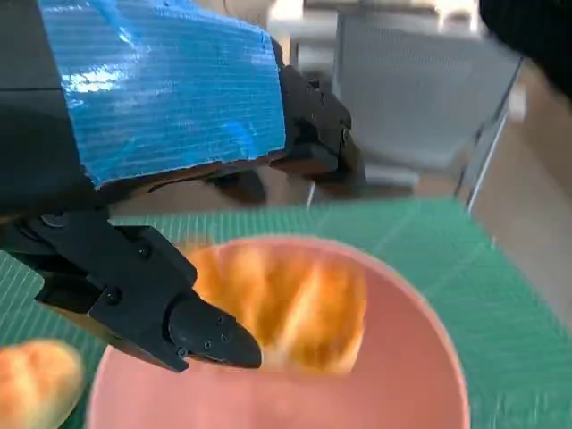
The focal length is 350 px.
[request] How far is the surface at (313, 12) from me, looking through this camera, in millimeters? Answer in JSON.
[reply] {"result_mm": 961}
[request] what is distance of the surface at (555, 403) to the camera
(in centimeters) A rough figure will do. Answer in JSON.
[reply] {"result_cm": 28}
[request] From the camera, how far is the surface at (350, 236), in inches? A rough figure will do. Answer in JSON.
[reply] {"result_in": 17}
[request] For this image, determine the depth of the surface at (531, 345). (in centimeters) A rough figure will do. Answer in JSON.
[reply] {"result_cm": 32}
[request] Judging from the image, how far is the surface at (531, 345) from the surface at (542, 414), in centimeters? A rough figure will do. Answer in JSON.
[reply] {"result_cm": 6}
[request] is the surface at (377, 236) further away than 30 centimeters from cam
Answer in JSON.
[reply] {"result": true}
